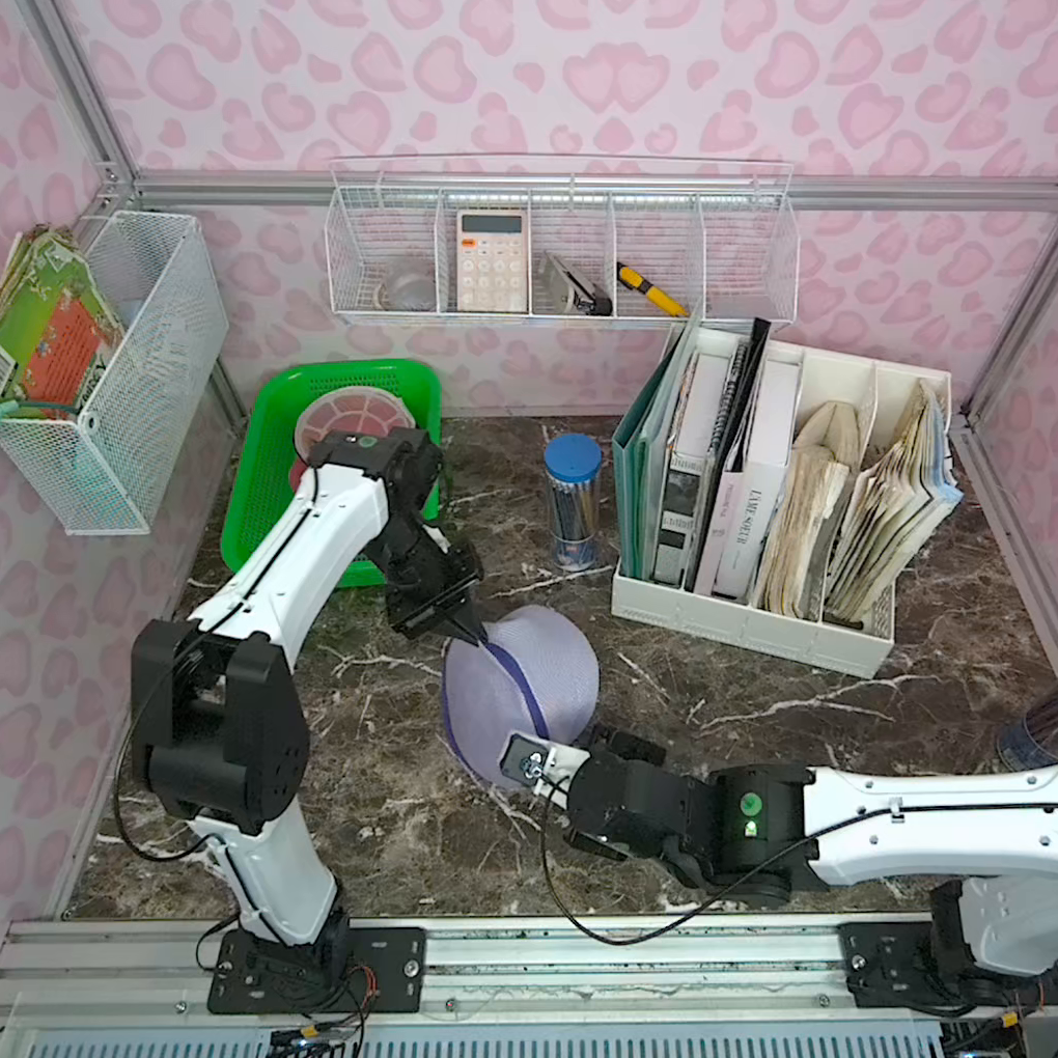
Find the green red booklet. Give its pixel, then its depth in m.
(53, 318), 0.748 m
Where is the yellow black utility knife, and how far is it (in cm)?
(628, 275), 101.1 cm
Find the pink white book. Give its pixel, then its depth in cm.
(750, 498), 85.6 cm
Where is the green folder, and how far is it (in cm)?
(639, 435), 76.6 cm
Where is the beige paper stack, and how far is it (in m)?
(790, 581), 0.894 m
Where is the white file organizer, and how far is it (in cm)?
(787, 491), 87.1 cm
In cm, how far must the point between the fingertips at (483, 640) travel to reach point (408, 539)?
16.5
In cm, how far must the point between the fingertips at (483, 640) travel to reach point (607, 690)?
20.1
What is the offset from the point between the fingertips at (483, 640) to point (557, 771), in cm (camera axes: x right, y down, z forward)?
7.9, 6.2, -19.7
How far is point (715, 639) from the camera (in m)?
0.97
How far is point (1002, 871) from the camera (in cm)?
45.8
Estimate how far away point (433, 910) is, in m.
0.79
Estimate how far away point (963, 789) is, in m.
0.48
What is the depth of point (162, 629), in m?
0.48
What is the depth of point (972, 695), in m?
0.93
